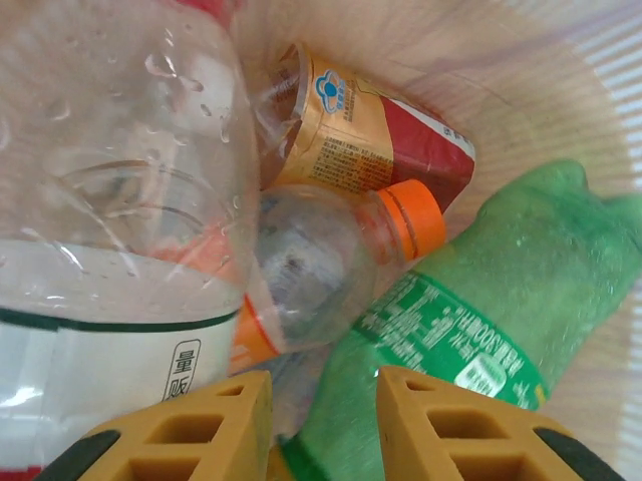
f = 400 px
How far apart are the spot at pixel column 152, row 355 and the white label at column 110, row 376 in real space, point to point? about 0.7 cm
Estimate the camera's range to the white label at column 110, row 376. about 6.5 cm
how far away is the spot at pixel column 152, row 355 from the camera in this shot about 7.0 cm
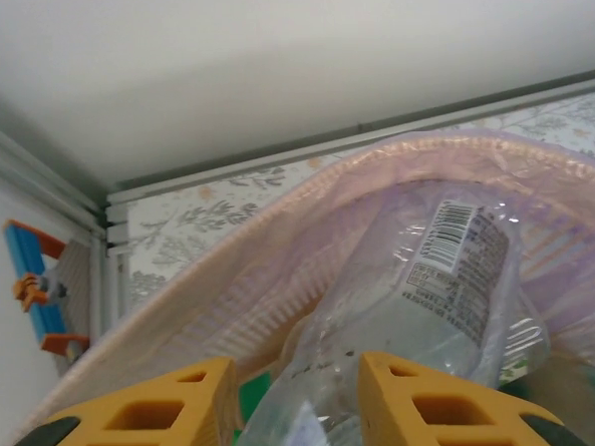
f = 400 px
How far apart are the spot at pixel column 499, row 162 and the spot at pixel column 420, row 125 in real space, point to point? about 38.1 cm
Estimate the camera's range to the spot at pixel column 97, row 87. about 39.8 cm
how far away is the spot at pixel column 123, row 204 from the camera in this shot about 50.3 cm
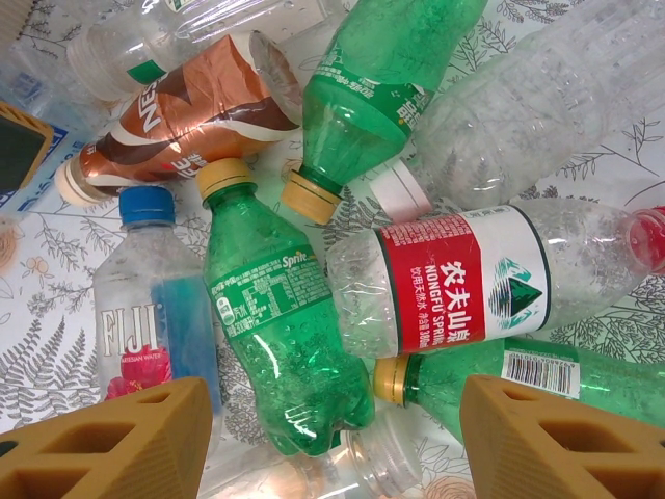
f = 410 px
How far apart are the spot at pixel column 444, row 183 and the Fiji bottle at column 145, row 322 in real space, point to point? about 16.6 cm
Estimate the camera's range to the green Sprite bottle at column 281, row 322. about 19.5 cm
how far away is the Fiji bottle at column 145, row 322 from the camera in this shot about 21.1 cm
